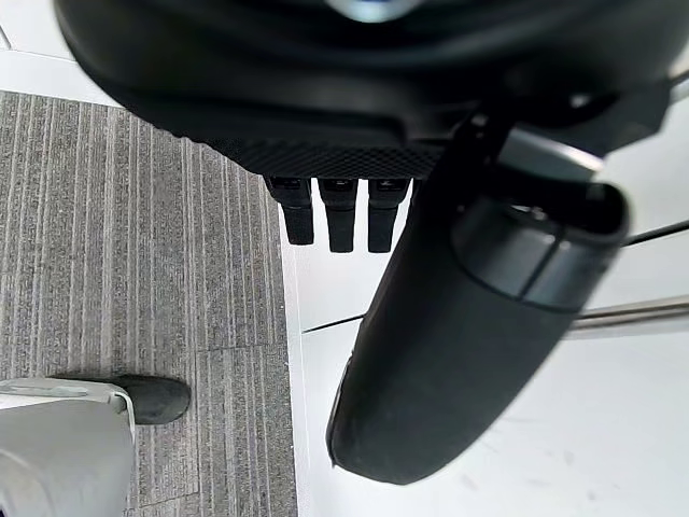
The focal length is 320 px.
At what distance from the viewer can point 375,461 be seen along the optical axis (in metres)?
0.07

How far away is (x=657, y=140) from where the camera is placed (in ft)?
0.35

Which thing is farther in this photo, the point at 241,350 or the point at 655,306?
the point at 241,350

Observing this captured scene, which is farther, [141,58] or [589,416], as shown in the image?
[589,416]

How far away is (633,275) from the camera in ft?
0.37

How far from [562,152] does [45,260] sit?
670 millimetres

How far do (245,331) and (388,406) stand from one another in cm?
56.4

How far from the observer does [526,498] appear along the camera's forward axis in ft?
0.52

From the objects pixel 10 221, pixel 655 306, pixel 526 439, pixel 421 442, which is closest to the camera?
pixel 421 442

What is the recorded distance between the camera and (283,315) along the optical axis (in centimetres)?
61.0

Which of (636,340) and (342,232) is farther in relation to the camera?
(342,232)

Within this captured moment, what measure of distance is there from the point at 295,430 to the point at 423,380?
0.58m

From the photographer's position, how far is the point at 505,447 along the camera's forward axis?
0.555 feet

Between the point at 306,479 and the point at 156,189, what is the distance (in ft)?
1.80

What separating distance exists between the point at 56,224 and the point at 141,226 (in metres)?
0.11

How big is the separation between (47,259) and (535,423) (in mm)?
657

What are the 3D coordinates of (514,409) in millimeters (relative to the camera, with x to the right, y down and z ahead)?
(79, 69, 164)

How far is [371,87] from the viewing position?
0.152ft

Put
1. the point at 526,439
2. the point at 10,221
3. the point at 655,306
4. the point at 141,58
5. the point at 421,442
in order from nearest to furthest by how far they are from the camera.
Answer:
the point at 141,58
the point at 421,442
the point at 655,306
the point at 526,439
the point at 10,221

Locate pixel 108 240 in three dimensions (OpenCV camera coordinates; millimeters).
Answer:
(-408, -53, 522)

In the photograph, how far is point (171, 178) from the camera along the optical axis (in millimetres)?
580

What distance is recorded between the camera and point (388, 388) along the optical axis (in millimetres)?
58

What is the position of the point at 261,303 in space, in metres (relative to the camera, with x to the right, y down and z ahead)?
(-0.183, 0.055, 0.597)
